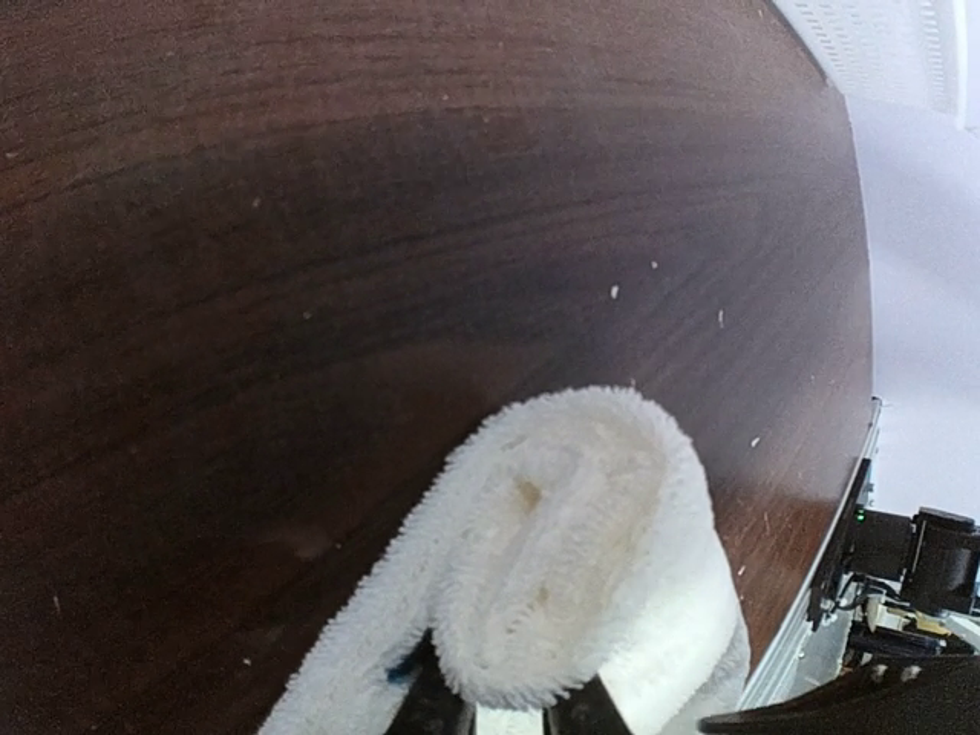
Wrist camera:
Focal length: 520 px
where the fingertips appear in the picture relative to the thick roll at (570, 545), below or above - Below.
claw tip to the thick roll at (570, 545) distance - 1.2 inches.
